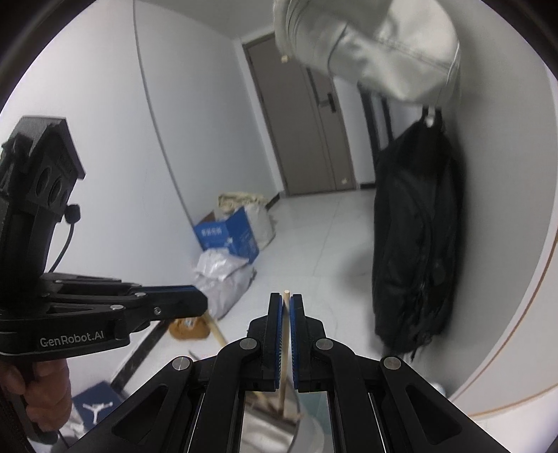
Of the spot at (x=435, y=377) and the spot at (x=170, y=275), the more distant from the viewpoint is the spot at (x=170, y=275).
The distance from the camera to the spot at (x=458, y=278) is 26.6 cm.
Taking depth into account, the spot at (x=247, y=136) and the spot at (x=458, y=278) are 214.4 cm apart.
